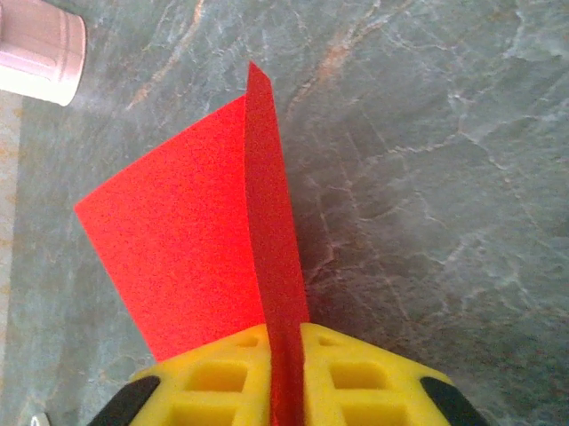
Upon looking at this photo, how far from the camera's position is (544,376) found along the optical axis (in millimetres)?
85

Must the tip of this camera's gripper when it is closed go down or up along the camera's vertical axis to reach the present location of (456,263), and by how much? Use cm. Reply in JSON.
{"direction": "up", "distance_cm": 2.0}

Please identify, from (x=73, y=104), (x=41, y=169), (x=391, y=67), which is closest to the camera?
(x=391, y=67)

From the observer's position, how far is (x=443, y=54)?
107 mm

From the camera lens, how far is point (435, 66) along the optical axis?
0.109m

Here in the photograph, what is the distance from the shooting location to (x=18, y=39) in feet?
0.961

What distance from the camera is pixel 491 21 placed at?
0.099 m

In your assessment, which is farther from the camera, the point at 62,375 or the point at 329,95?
the point at 62,375

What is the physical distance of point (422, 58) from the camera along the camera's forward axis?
4.38 inches

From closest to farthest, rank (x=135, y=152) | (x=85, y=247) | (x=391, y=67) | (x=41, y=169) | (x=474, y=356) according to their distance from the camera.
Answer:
(x=474, y=356) < (x=391, y=67) < (x=135, y=152) < (x=85, y=247) < (x=41, y=169)

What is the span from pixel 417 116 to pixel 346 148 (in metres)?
0.027

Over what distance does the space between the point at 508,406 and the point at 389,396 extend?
5.5 cm

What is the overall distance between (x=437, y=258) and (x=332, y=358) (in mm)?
52

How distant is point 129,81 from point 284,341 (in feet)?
0.814

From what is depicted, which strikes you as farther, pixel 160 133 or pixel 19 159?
pixel 19 159

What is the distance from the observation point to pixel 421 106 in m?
0.110

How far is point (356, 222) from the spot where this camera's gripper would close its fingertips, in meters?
0.049

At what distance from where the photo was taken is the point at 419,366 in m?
0.067

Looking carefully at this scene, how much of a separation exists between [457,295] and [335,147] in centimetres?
6.6

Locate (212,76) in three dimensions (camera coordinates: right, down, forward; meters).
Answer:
(-0.041, -0.073, 0.188)

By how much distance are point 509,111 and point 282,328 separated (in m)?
0.084

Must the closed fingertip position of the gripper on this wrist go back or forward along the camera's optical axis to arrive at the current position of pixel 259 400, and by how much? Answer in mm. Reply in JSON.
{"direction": "back", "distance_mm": 36}

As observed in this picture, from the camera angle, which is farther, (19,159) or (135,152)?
(19,159)

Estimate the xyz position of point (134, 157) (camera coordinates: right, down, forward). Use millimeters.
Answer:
(-108, -37, 244)

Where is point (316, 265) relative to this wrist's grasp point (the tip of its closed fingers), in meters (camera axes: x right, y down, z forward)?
(0.010, -0.014, 0.041)

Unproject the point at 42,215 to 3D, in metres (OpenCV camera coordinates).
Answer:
(-0.282, 0.006, 0.395)

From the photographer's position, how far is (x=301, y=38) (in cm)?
14.6
